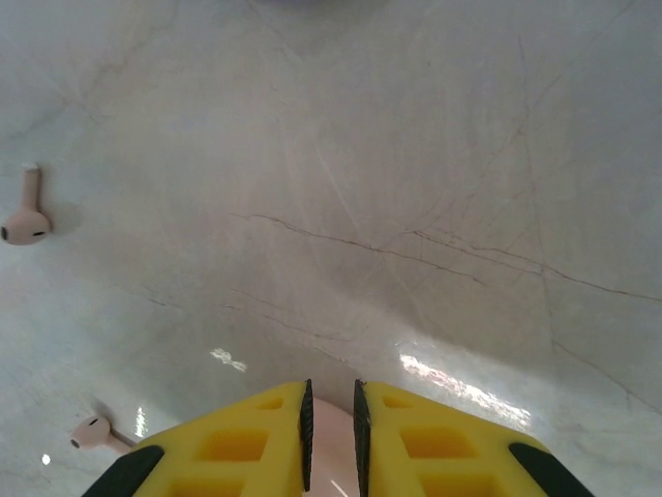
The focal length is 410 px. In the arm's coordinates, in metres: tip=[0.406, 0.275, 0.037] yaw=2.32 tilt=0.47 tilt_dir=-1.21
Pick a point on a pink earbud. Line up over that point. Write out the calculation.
Pink earbud: pixel (26, 228)
Going straight down, the gripper lands at: (369, 351)
Error right in the picture ≈ -0.139 m
Error up in the picture ≈ 0.025 m
Picture right, in the arm's axes = (cos(yaw), sin(yaw)) = (cos(2.32), sin(2.32)) = (-0.681, 0.732)
Picture up, in the arm's axes = (-sin(yaw), cos(yaw)) = (-0.732, -0.681)
Move = error right × picture right + error up × picture up = -0.139 × (-0.681, 0.732) + 0.025 × (-0.732, -0.681) = (0.076, -0.119) m
Target = tip + move = (0.406, 0.275) + (0.076, -0.119) = (0.482, 0.156) m
Length of the move = √(0.076² + (-0.119)²) = 0.141 m
Lined up before the move (within 0.02 m)? 0.141 ≥ 0.02, so no
